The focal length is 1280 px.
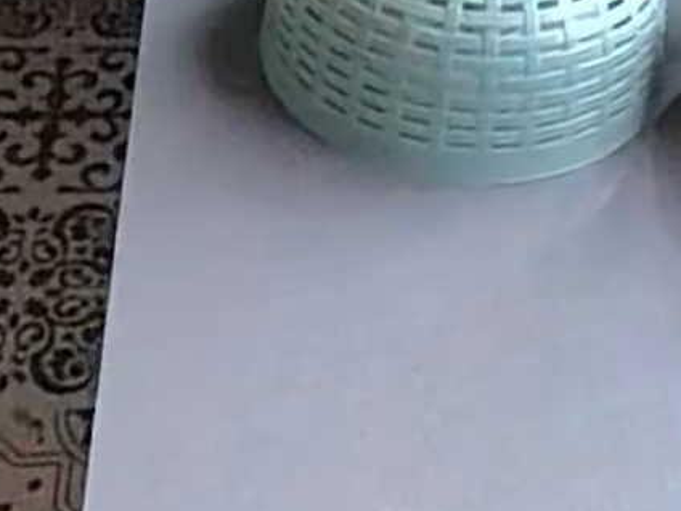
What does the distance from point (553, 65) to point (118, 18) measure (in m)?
1.586

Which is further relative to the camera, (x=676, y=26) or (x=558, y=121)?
(x=676, y=26)

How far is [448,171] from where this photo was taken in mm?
692

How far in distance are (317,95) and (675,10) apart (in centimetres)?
26.0

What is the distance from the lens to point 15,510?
1.503m

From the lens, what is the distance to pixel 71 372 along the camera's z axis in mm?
1638

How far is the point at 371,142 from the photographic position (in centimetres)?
69.9

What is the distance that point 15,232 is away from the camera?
1815 millimetres

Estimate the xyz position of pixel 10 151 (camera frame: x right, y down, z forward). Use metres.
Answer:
(-0.486, -0.154, 1.915)

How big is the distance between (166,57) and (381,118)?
168mm

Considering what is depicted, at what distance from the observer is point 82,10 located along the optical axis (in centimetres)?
216.6

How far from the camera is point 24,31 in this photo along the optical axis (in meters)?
2.105

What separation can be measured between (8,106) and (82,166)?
19.5 cm

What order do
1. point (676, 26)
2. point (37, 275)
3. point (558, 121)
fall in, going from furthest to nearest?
point (37, 275)
point (676, 26)
point (558, 121)

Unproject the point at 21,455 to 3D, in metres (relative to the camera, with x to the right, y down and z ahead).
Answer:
(-0.373, 0.233, 1.549)

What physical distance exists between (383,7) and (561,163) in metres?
0.136

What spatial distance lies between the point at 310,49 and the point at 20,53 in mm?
1466

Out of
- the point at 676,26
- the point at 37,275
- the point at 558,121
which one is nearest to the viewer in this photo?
the point at 558,121

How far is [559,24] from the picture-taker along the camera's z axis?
663 mm

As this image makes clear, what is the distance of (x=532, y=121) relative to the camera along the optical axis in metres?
0.683

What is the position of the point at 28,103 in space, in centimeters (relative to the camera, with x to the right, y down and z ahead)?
(-47.9, -23.4, 198.7)

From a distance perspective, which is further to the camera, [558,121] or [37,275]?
[37,275]
